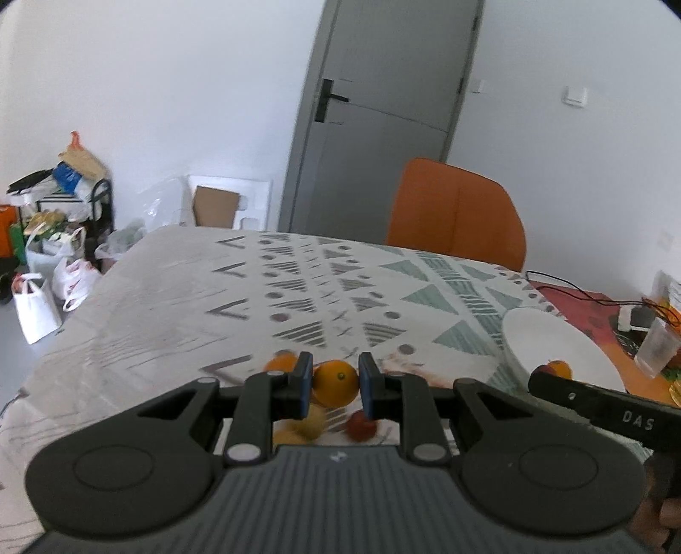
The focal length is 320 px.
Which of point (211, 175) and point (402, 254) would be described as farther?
point (211, 175)

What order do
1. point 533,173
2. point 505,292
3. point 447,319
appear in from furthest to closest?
point 533,173 → point 505,292 → point 447,319

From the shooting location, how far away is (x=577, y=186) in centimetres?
85.8

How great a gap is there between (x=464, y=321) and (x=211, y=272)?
0.324 metres

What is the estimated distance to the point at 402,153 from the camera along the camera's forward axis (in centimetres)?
164.4

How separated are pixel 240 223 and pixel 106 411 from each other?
1579mm

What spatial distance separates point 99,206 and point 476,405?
1839mm

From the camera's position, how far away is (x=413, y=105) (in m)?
1.508

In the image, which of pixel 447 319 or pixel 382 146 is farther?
pixel 382 146

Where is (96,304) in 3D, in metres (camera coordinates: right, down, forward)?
(-0.255, 0.020, 0.262)

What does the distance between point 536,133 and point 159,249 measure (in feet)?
4.554

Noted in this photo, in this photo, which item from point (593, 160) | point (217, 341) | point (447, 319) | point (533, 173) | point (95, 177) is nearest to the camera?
point (217, 341)

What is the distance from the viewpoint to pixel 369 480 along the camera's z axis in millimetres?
52

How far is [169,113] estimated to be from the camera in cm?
128.4

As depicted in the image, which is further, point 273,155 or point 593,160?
point 273,155

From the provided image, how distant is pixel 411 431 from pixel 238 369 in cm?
20.6

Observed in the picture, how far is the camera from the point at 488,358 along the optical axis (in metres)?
0.329

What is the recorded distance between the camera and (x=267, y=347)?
0.908ft

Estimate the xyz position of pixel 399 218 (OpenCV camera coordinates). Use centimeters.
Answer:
(14.3, -15.8, 73.0)

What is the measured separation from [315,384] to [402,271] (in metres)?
0.369

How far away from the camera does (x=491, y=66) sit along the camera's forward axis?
124.7 centimetres

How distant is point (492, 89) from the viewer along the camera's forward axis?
4.156ft

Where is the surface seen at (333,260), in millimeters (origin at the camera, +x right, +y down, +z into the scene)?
(-7, -36, 462)
